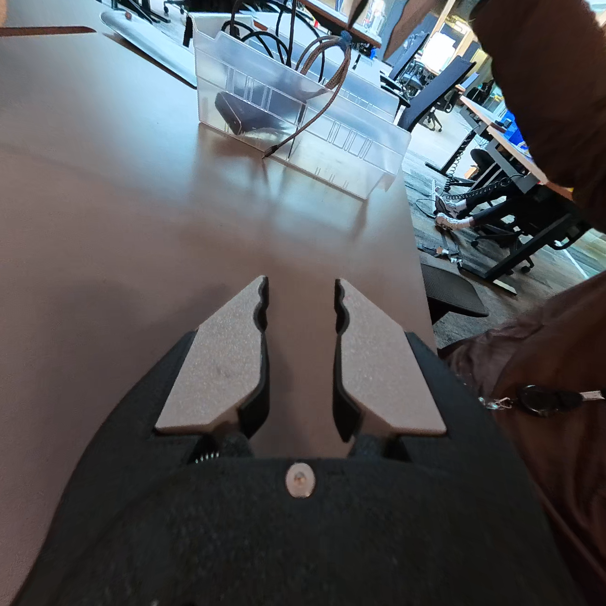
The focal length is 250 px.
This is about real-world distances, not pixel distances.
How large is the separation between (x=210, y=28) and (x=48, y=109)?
20.5 centimetres

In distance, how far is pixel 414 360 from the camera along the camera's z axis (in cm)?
8.1

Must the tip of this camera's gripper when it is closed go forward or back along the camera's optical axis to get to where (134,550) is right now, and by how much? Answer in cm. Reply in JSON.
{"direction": "back", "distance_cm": 11.1}

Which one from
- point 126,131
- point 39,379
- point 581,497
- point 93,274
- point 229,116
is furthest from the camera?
point 229,116

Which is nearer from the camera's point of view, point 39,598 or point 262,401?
point 39,598

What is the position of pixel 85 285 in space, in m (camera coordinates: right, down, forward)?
(-0.144, -0.012, 0.168)

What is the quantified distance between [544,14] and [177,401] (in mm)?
509

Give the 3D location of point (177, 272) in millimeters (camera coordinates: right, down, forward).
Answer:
(-99, -24, 200)

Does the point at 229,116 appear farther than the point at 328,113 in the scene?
Yes

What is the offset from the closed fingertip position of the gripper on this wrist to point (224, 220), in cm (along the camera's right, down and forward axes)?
(-7.8, -6.8, 10.3)

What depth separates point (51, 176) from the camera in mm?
210

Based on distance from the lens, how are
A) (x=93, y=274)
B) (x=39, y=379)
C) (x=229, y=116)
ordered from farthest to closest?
(x=229, y=116) > (x=93, y=274) > (x=39, y=379)

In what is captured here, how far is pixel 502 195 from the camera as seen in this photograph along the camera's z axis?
2231 millimetres

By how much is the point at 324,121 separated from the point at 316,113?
0.01 m

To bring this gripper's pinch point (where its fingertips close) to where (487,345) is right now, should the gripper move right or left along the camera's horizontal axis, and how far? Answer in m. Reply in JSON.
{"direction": "right", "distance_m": 0.261}

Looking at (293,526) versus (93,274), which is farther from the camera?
(93,274)

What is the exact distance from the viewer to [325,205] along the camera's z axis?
0.34m

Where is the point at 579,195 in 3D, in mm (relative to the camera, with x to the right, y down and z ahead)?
(391, -151, 359)

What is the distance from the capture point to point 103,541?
4.2 cm

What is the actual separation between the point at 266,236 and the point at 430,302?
12.13 inches

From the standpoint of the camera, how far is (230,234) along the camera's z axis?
0.807 ft

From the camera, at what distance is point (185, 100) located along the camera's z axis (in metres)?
0.38

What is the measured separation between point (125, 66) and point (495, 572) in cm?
59.2

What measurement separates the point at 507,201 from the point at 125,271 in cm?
275.2

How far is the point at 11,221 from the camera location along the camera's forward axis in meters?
0.18

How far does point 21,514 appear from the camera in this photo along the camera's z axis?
0.10 metres

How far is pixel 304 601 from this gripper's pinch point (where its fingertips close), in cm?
12.9
